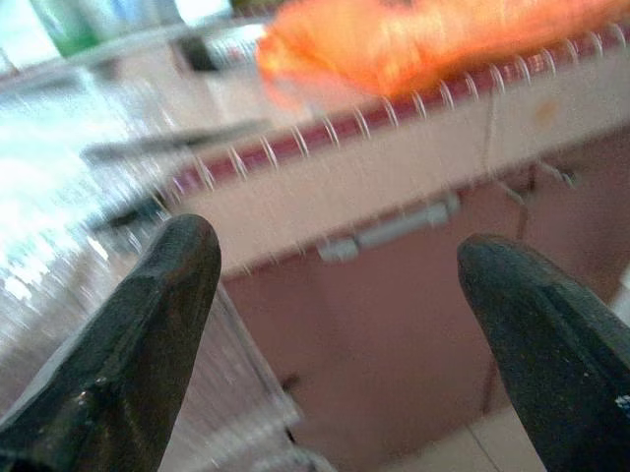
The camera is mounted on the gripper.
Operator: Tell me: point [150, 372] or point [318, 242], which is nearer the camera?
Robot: point [150, 372]
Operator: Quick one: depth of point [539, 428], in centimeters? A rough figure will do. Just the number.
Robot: 7
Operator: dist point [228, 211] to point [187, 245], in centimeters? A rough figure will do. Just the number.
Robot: 15
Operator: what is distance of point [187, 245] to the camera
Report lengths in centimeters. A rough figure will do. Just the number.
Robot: 9
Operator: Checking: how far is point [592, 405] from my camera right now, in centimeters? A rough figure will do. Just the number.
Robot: 6
